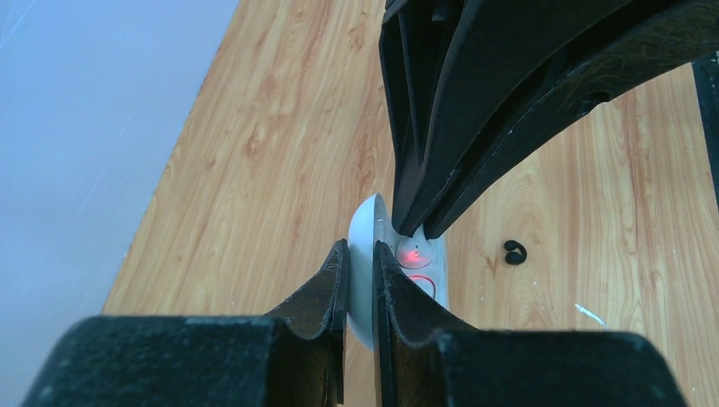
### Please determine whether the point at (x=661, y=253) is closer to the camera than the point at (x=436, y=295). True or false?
false

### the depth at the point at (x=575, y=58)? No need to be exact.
76 millimetres

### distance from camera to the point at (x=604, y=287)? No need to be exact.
350 millimetres

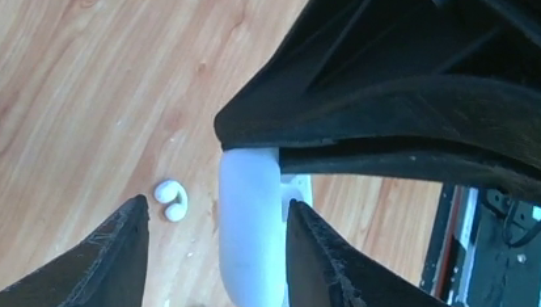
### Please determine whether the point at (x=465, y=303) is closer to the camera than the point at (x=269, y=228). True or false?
false

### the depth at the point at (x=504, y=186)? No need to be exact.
138 millimetres

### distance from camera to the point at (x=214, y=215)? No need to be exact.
414 millimetres

